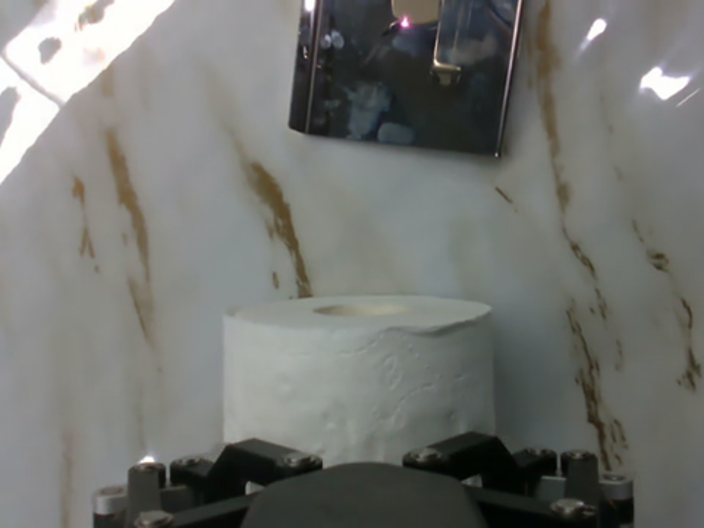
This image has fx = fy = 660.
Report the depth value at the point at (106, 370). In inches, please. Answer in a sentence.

Along the camera's viewing axis, the point at (106, 370) is 13.5 in out.

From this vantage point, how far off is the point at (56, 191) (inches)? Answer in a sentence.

From where the picture was taken, the point at (56, 191) is about 13.4 in away.

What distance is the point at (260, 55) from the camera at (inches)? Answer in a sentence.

In this image, the depth of the point at (260, 55) is roughly 12.7 in.

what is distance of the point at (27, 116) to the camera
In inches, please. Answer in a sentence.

The distance from the camera to the point at (27, 116) comes out to 13.4 in.

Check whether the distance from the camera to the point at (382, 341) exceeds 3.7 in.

yes

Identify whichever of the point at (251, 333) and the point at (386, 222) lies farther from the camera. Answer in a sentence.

As for the point at (251, 333) and the point at (386, 222), the farther away is the point at (386, 222).

